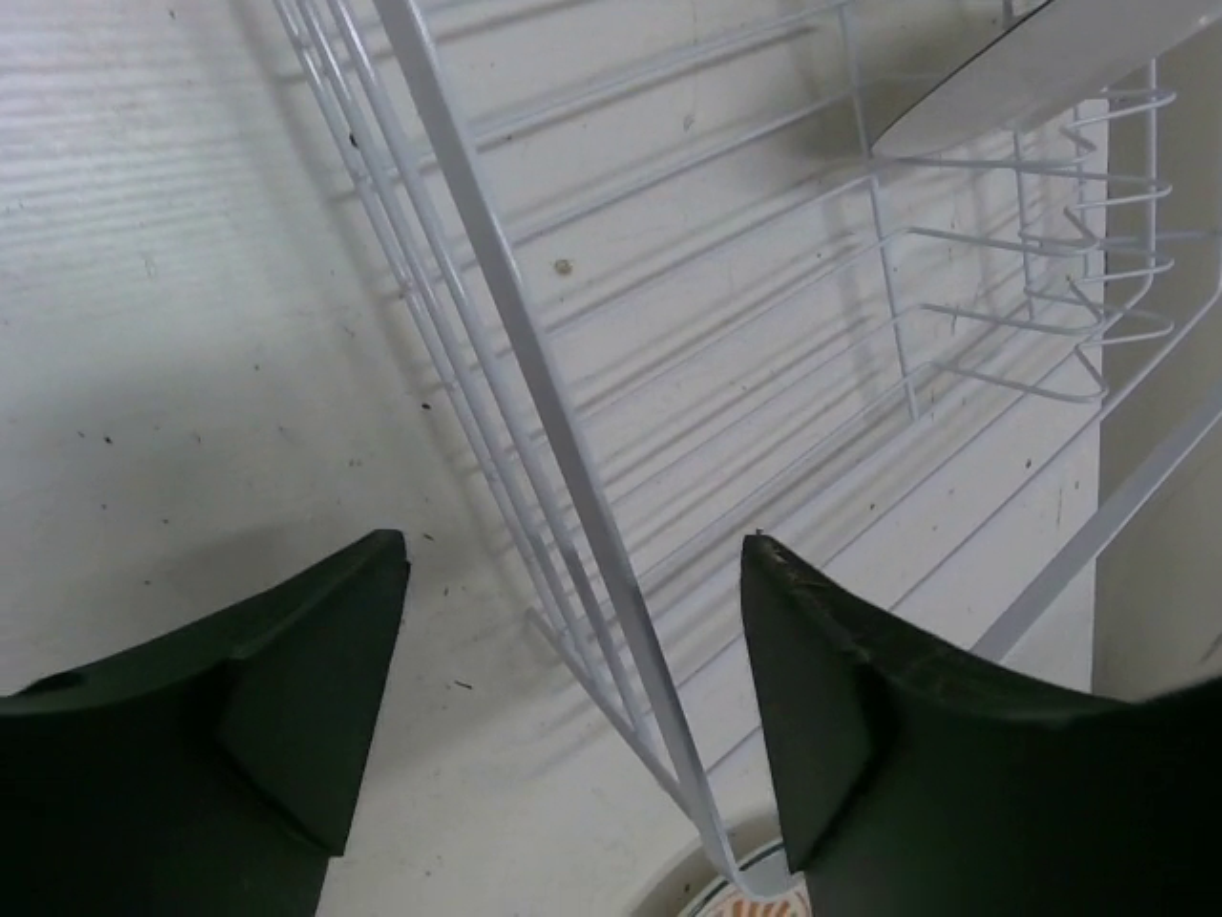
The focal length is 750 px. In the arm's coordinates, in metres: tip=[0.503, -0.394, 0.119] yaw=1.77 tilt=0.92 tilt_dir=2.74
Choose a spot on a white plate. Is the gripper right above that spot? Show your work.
White plate: pixel (1072, 48)
Where the gripper would land: (389, 478)
Offset right in the picture: about 0.147 m
Offset up in the picture: about 0.119 m
Picture right, in the arm's axes = (cos(yaw), sin(yaw)) = (cos(1.77), sin(1.77)) = (-0.198, 0.980)
Picture up, in the arm's axes = (-sin(yaw), cos(yaw)) = (-0.980, -0.198)
Move = offset right * picture right + offset up * picture up = 0.147 * (-0.198, 0.980) + 0.119 * (-0.980, -0.198) = (-0.146, 0.120) m
Target = tip + move = (0.503, -0.394) + (-0.146, 0.120) = (0.357, -0.274) m
Distance to move = sqrt((-0.146)^2 + 0.120^2) = 0.189 m
Lined up (within 0.02 m)? 0.189 >= 0.02, so no
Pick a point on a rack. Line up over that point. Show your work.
Rack: pixel (663, 405)
Where the gripper would land: (389, 478)
Offset right in the picture: about 0.106 m
Offset up in the picture: about 0.017 m
Picture right, in the arm's axes = (cos(yaw), sin(yaw)) = (cos(1.77), sin(1.77)) = (-0.198, 0.980)
Picture up, in the arm's axes = (-sin(yaw), cos(yaw)) = (-0.980, -0.198)
Move = offset right * picture right + offset up * picture up = 0.106 * (-0.198, 0.980) + 0.017 * (-0.980, -0.198) = (-0.038, 0.101) m
Target = tip + move = (0.503, -0.394) + (-0.038, 0.101) = (0.465, -0.293) m
Distance to move = sqrt((-0.038)^2 + 0.101^2) = 0.108 m
Lined up before moving (within 0.02 m)? 0.108 >= 0.02, so no
